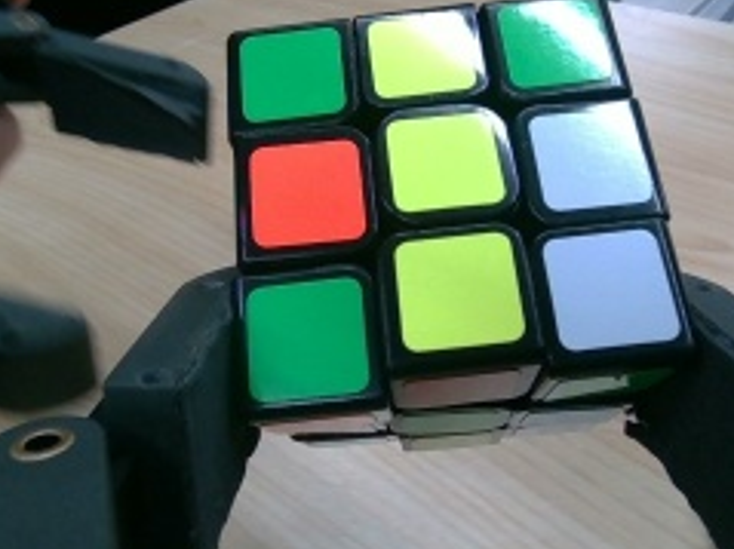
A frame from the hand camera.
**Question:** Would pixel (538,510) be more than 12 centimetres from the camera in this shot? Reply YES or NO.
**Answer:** YES

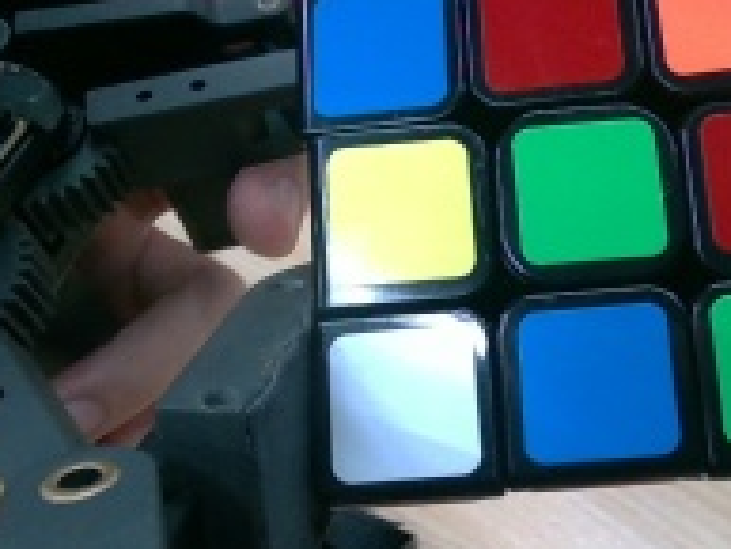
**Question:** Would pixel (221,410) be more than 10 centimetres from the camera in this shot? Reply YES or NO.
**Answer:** NO

